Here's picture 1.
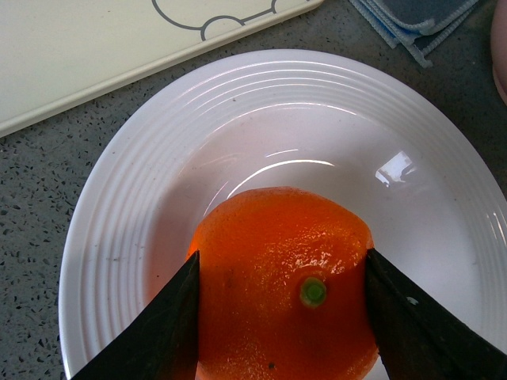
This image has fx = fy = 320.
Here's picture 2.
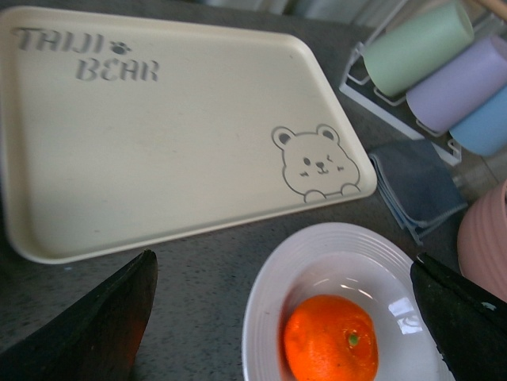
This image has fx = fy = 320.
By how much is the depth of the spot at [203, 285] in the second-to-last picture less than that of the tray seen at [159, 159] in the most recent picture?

218 millimetres.

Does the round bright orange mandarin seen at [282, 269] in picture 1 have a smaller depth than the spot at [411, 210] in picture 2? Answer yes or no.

Yes.

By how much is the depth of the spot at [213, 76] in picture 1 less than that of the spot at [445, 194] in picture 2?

291 millimetres.

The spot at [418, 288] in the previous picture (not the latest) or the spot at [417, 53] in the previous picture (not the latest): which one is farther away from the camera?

The spot at [417, 53] in the previous picture (not the latest).

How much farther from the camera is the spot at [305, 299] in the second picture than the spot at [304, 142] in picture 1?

116 millimetres.

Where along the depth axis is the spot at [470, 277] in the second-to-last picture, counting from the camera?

164 millimetres.

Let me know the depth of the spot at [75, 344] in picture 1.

109 millimetres.

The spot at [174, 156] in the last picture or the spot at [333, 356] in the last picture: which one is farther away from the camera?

The spot at [174, 156] in the last picture.

